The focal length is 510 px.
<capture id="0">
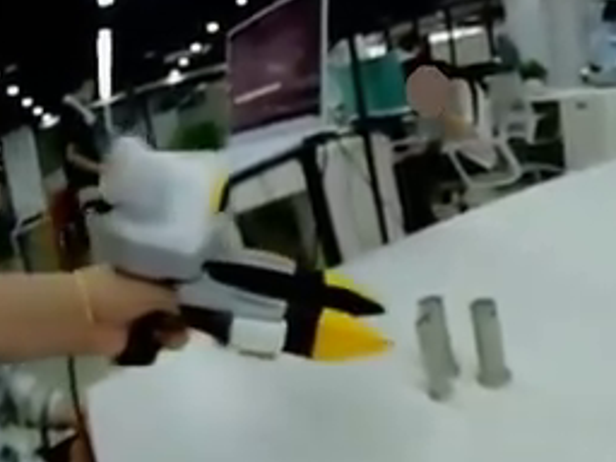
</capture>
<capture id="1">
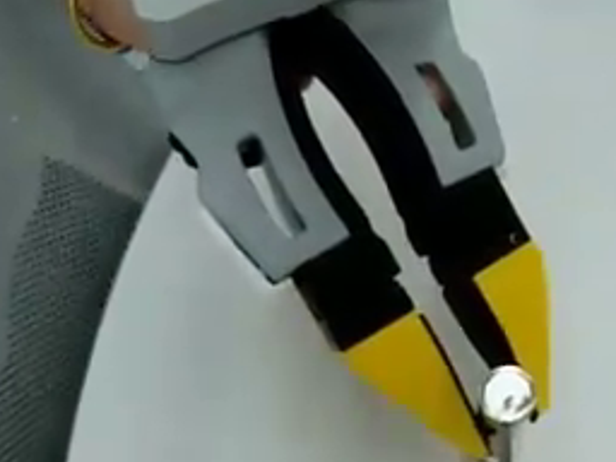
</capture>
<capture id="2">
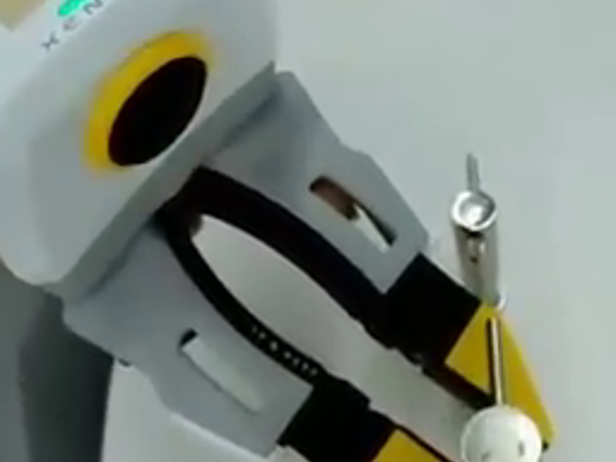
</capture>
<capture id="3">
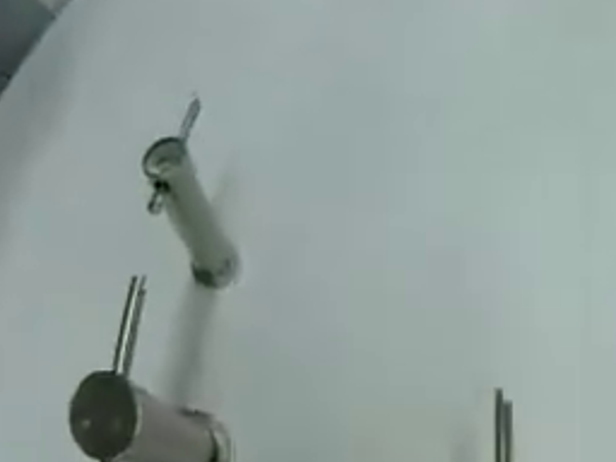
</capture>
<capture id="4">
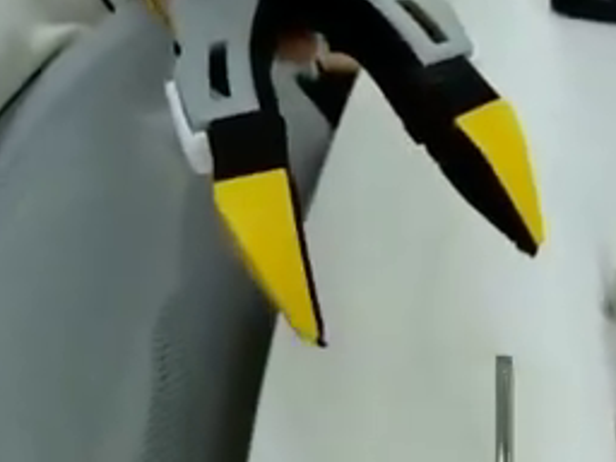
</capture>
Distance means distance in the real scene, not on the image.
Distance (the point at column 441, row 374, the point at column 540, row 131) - 0.2 m
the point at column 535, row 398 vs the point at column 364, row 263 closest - the point at column 535, row 398
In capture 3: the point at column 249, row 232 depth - 0.2 m
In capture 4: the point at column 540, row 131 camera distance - 0.3 m
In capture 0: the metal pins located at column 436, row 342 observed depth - 0.4 m
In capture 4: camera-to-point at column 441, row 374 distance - 0.2 m
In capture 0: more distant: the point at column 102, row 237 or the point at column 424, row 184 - the point at column 424, row 184
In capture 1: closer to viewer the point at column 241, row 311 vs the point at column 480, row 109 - the point at column 480, row 109
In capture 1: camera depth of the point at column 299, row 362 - 0.2 m
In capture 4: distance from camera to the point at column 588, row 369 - 0.2 m
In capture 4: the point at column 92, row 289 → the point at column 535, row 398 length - 0.2 m
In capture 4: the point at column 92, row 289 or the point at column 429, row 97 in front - the point at column 429, row 97
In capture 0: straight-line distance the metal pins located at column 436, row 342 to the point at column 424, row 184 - 2.1 m
